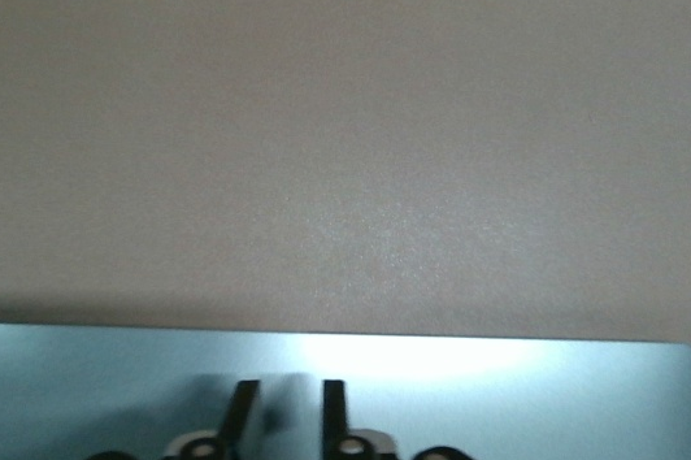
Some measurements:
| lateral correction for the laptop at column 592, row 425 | Right. |
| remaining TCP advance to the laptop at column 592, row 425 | 4.8 cm. |
